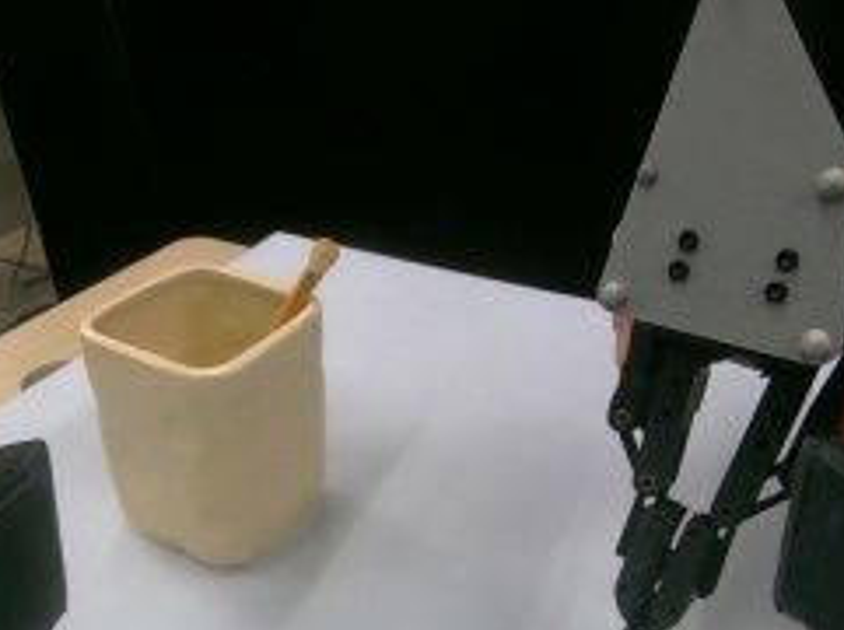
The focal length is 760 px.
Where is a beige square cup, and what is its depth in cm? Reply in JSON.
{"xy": [208, 418], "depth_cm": 29.6}
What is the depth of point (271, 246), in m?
0.654
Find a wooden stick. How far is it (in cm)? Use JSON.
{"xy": [306, 281], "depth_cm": 32.3}
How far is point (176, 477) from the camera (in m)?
0.319
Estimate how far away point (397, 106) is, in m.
1.012
